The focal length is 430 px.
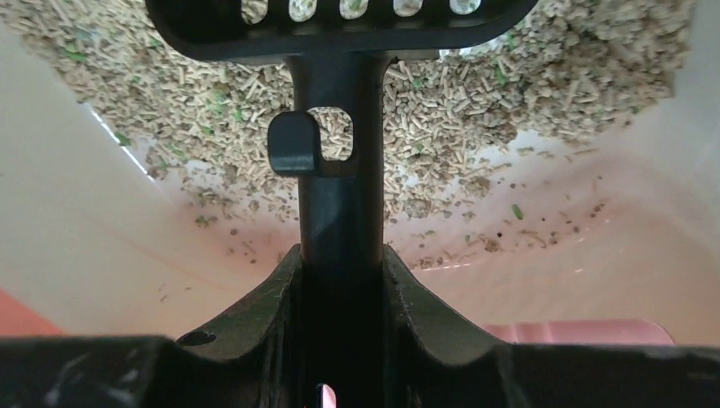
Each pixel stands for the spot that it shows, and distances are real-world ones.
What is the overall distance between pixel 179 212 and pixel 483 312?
17.9cm

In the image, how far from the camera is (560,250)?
22.7 cm

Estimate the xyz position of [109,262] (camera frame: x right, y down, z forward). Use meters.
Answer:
(-0.122, 0.028, 0.209)

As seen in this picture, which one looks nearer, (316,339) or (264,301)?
(264,301)

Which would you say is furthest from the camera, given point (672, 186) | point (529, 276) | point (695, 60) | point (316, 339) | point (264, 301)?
point (529, 276)

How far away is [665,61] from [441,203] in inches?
4.17

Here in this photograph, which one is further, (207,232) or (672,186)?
(207,232)

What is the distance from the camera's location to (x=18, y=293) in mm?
171

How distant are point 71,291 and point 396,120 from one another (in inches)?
6.32

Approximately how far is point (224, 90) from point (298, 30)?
74mm

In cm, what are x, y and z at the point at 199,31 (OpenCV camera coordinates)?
(-4.3, -4.6, 11.4)

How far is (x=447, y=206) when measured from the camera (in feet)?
0.709

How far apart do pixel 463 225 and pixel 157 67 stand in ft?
0.525

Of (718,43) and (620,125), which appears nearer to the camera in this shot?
(718,43)

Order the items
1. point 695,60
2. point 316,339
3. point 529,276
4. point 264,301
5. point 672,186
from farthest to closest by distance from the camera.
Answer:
point 529,276 > point 672,186 > point 695,60 > point 316,339 > point 264,301

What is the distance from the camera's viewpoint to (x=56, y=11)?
0.533 feet

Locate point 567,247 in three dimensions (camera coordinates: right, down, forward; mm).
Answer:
(108, 22, 225)

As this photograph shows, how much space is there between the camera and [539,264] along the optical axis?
23.2 centimetres

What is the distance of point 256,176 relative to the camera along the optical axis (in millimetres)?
215

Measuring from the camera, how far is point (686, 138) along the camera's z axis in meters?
0.155

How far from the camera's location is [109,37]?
0.550 feet

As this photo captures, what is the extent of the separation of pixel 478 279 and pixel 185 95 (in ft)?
0.583

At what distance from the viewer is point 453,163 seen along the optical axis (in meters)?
0.195
